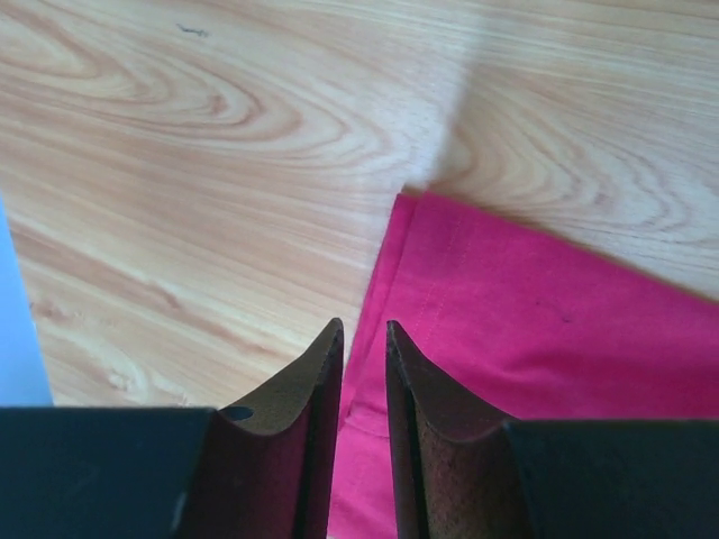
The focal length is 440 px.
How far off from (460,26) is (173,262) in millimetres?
172

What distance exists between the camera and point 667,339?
15.8cm

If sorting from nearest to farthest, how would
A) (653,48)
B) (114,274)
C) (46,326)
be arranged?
(653,48)
(114,274)
(46,326)

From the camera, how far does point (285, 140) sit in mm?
174

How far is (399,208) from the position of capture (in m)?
0.171

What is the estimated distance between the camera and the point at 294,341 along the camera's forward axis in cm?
22.3

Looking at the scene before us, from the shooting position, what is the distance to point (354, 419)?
22.8cm

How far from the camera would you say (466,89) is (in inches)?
5.69

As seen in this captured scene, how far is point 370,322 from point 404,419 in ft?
0.400

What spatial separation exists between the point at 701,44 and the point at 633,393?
0.404ft

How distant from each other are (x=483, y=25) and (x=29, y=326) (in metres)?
0.347

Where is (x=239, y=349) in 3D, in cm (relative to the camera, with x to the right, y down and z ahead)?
(-7.0, 4.2, 24.0)

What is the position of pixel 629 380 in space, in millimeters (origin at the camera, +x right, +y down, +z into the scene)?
(103, 42, 169)

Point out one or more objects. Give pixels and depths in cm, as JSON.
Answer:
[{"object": "table", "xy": [562, 147], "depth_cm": 14.3}]

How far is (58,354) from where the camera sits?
30.4 centimetres

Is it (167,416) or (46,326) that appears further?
(46,326)

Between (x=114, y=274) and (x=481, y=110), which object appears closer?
(x=481, y=110)

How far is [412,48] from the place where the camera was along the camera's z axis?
14.4 centimetres
